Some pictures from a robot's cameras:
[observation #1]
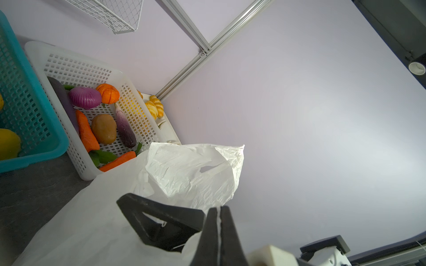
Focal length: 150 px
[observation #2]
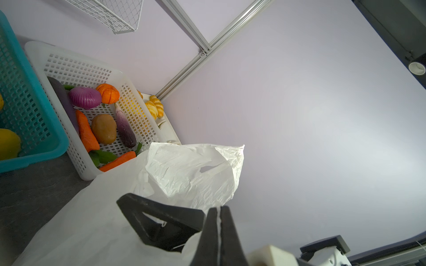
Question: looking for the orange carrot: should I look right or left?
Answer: left

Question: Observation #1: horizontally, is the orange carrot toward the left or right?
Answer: left

